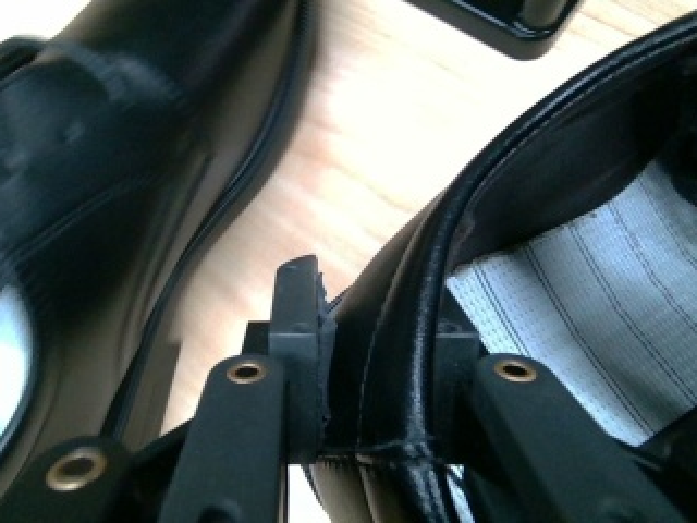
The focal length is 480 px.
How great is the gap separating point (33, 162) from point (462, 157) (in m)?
0.155

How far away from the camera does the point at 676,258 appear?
0.599ft

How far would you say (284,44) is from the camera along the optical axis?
189 mm

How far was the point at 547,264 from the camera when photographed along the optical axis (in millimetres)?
186

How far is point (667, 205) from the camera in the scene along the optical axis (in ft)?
0.607

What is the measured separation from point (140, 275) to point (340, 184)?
96mm

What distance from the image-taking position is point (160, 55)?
0.454 ft

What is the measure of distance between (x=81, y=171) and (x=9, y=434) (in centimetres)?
6.7

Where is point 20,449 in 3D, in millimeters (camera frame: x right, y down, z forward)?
(-73, 42, 100)

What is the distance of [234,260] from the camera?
0.202 meters

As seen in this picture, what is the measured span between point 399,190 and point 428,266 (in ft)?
0.429

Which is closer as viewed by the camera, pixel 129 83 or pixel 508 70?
pixel 129 83

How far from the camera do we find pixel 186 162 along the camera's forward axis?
145 millimetres

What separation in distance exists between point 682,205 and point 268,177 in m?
0.162

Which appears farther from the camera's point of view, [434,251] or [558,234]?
[558,234]

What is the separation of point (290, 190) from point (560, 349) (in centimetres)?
12.4

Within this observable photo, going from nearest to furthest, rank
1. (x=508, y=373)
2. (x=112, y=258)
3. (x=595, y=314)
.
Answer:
(x=508, y=373), (x=112, y=258), (x=595, y=314)

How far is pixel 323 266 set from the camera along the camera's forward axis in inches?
7.79

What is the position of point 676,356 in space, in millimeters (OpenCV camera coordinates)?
(118, 34, 179)

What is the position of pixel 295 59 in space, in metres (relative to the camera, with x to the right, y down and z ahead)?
(-0.023, -0.086, 0.201)

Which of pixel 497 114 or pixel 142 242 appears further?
pixel 497 114

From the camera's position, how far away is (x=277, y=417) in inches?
2.41

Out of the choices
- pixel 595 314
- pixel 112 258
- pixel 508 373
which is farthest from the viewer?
pixel 595 314
